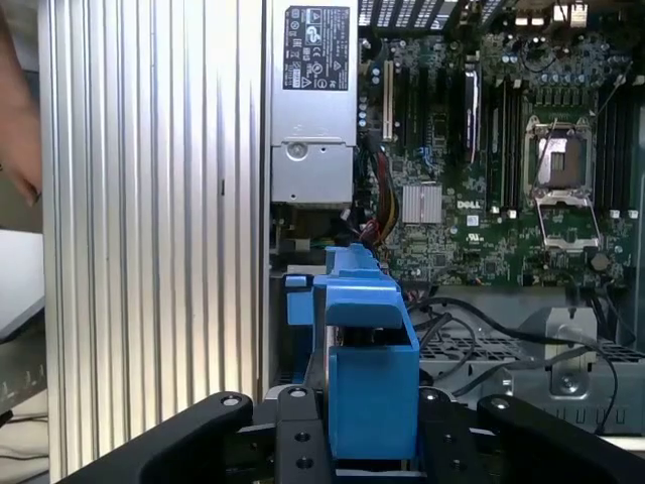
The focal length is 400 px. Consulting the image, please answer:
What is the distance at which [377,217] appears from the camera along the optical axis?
0.402 m

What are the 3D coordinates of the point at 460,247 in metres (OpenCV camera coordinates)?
(0.158, 0.000, 0.457)

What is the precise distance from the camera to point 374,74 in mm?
441

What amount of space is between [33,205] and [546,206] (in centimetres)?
68.6

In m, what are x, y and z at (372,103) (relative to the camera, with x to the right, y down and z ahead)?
(0.057, -0.161, 0.446)

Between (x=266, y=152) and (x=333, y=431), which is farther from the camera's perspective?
(x=266, y=152)

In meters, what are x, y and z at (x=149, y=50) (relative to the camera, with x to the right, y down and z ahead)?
(-0.204, -0.233, 0.470)

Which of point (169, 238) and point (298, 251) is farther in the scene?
point (169, 238)

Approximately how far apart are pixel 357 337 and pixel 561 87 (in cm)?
47.8

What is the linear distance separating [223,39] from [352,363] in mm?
478

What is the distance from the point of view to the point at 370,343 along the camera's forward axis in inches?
4.12

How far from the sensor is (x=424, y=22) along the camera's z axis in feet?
1.394

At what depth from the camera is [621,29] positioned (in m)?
0.449

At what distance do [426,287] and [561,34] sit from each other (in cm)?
32.2

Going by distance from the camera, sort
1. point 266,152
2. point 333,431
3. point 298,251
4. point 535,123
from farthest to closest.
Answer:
point 535,123 → point 298,251 → point 266,152 → point 333,431

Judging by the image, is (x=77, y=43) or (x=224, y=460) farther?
(x=77, y=43)

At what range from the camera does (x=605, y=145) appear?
44.8 centimetres

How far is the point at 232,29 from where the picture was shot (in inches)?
18.58

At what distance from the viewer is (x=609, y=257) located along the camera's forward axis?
452 millimetres

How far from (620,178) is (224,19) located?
49.4 centimetres

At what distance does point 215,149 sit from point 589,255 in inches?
17.79

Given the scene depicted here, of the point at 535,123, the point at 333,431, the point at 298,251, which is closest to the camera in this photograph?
the point at 333,431

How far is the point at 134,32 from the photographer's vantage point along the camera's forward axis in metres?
0.469
